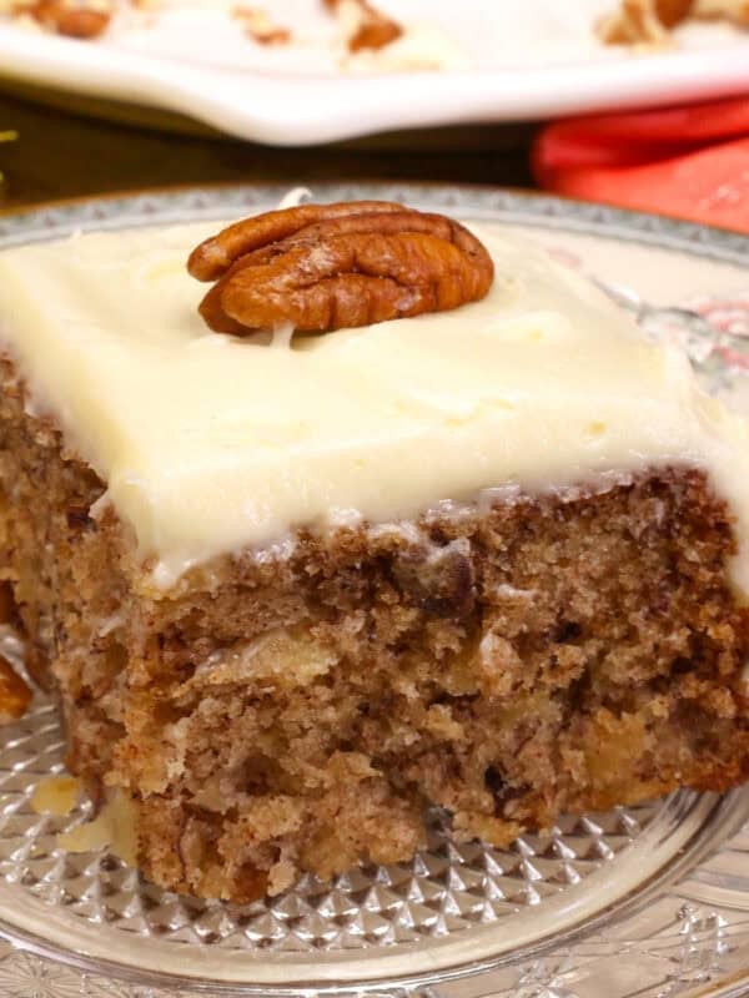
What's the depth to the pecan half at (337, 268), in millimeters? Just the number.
197

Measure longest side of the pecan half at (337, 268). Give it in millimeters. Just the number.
29

